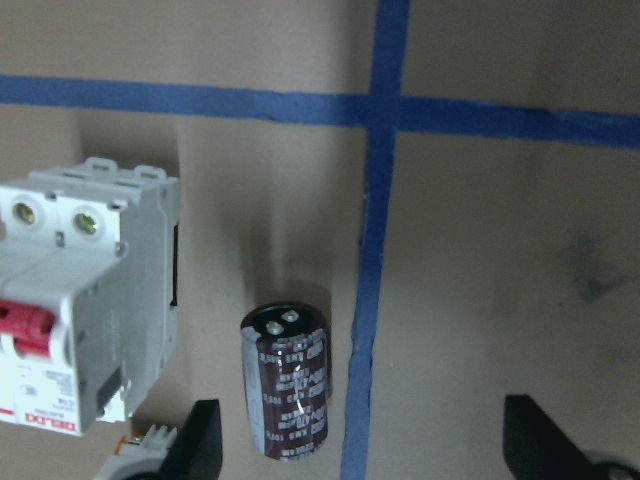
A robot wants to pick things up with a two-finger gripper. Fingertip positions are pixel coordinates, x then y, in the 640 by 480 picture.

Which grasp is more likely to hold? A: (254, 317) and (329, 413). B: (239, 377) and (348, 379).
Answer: B

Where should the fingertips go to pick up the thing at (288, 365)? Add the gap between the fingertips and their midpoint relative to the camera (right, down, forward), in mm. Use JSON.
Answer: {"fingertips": [[227, 363], [359, 370]], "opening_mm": 52, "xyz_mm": [-13, 50, 182]}

